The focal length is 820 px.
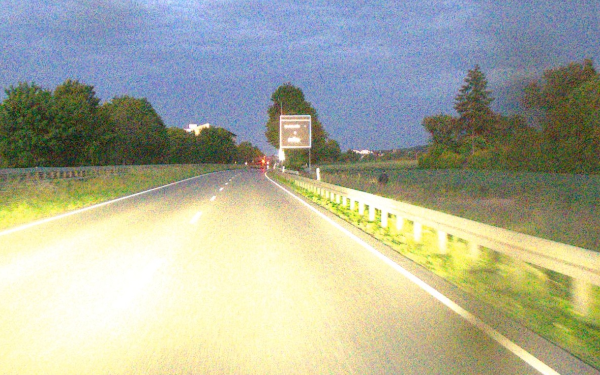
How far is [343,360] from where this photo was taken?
6.43m

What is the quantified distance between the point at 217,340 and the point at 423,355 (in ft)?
5.71

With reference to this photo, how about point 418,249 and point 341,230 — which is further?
point 341,230

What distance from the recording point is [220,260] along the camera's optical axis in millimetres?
12740

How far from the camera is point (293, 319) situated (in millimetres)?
8122

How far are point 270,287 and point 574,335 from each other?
3.78m

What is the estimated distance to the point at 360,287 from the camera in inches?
398

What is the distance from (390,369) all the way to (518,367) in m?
1.00

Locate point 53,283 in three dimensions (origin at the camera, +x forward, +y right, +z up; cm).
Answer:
(1004, -304, -112)

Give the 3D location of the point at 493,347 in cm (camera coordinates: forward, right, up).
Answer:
(700, 162, -127)

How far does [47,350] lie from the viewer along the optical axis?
21.5 feet

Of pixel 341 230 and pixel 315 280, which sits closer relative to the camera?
pixel 315 280

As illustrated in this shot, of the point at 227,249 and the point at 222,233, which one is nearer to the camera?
the point at 227,249

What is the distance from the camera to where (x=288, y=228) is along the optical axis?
62.3ft

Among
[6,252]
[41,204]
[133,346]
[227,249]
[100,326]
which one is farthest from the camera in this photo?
[41,204]

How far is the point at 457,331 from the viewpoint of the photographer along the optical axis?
772cm

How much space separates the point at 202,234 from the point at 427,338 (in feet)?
33.9

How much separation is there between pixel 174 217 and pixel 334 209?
6.49 m

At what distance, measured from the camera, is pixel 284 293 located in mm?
9618

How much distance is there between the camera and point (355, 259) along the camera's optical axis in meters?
13.1

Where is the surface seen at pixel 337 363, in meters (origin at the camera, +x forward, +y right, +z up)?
(6.34, 0.28, -1.28)

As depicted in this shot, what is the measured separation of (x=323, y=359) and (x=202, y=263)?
6113mm

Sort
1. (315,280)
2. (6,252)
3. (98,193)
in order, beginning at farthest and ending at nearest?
(98,193) > (6,252) > (315,280)
